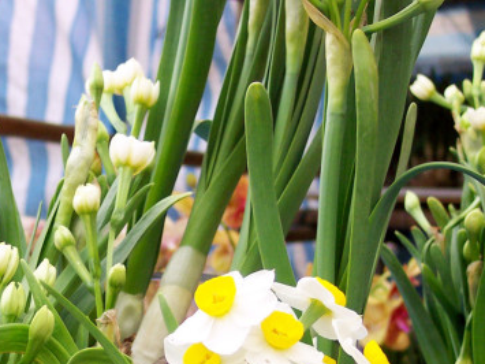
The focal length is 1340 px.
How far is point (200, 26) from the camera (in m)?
0.58
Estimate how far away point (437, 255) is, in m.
0.68
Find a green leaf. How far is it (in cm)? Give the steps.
Location: (265, 184)
Edge pixels: (253, 82), (278, 279)
Size in the image = sqrt((278 - 253)**2 + (279 - 82)**2) = 199 px
True size ~ 7.5 cm
Depth = focal length * true size / size in the image = 1340 * 7.5 / 199 = 50.5 cm
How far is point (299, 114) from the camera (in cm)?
57.9
